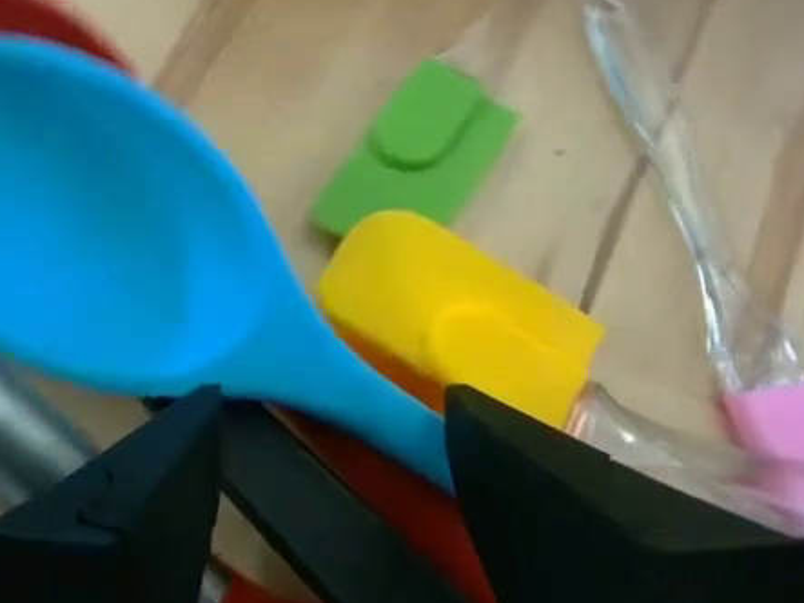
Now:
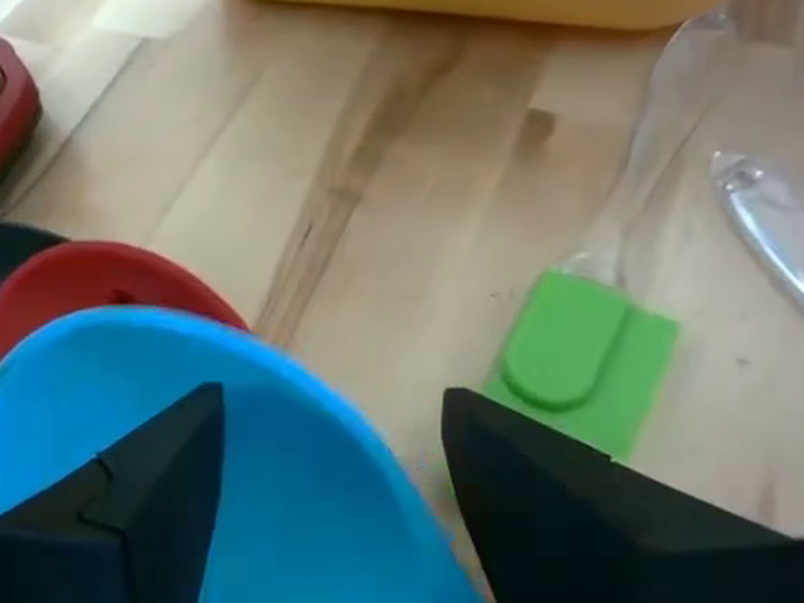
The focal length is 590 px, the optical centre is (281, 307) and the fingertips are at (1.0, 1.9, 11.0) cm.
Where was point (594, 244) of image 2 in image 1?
[468, 41]
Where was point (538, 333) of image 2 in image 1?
[405, 107]
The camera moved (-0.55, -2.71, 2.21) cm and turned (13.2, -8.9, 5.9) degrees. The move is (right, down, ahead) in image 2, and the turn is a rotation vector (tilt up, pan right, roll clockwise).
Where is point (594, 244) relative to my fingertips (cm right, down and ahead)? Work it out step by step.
In image 1: (468, 41)
Lens distortion: small
With the camera's turn undone = (468, 41) rotated by (-13.2, 8.9, -5.9) degrees = (534, 160)
Shift in y = 160 - 244 = -84 px
Pixels from centre = 160 - 307 = -147 px
Depth = (focal length * move down - pixels from centre * move ahead) / shift = (590 * (-2.71) - (-147) * 2.21) / (-84) = (-1598.9 - (-324.87)) / (-84) = -1274.03 / (-84) = 15.2 cm
Right of the camera = (x - centre x) * depth / focal length = (594 - 281) * 15.2 / 590 = 8.1 cm
Down from the camera = (y - centre y) * depth / focal length = (244 - 307) * 15.2 / 590 = -1.6 cm
Offset = (right, down, depth) - fingertips = (8.1, -1.6, 15.2) - (1.0, 1.9, 11.0) = (7.1, -3.5, 4.2) cm
Is that point where the fingertips would close? no
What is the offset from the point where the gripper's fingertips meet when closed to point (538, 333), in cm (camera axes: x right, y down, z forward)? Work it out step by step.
In image 1: (405, 107)
Lens distortion: small
With the camera's turn undone = (405, 107) rotated by (-13.2, 8.9, -5.9) degrees = (481, 229)
Shift in y = 229 - 333 = -104 px
Pixels from centre = 229 - 307 = -78 px
Depth = (focal length * move down - pixels from centre * move ahead) / shift = (590 * (-2.71) - (-78) * 2.21) / (-104) = (-1598.9 - (-172.38)) / (-104) = -1426.52 / (-104) = 13.7 cm
Right of the camera = (x - centre x) * depth / focal length = (538 - 281) * 13.7 / 590 = 6.0 cm
Down from the camera = (y - centre y) * depth / focal length = (333 - 307) * 13.7 / 590 = 0.6 cm
Offset = (right, down, depth) - fingertips = (6.0, 0.6, 13.7) - (1.0, 1.9, 11.0) = (5.0, -1.3, 2.7) cm
Is that point where the fingertips would close? no
